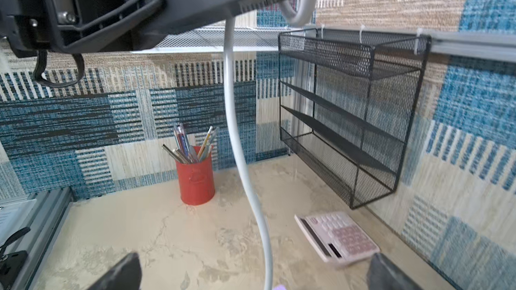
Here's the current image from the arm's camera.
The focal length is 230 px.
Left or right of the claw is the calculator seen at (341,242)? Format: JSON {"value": "right"}
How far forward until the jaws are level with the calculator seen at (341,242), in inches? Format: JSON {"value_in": 10.8}
